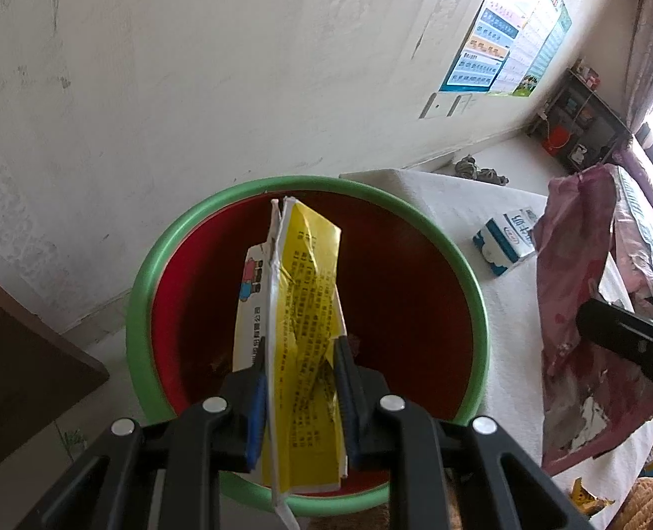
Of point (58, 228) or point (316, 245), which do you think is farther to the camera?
point (58, 228)

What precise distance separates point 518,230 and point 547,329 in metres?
0.19

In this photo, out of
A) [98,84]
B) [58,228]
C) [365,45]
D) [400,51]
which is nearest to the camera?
[98,84]

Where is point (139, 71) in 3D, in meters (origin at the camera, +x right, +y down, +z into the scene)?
(-0.198, -0.213, 0.238)

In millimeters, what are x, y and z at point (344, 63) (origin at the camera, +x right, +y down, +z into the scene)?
(36, -335, 432)

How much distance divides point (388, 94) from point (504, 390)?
0.60 metres

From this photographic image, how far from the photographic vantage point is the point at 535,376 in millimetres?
240

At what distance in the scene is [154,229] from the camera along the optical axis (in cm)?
45.7

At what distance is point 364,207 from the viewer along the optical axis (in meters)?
0.26

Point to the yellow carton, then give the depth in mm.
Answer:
[307,334], 114 mm

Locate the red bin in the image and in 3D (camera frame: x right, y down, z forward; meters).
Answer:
(407, 275), at (0.074, 0.009, 0.276)

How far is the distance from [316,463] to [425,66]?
0.74 m

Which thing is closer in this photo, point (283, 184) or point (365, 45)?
point (283, 184)

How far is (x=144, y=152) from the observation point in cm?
33.2

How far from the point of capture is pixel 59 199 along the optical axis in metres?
0.28

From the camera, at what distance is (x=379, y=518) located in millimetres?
166

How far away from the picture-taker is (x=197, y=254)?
219mm

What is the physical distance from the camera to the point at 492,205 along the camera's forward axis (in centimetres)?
35.6

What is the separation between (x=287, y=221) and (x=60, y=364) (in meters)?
0.50
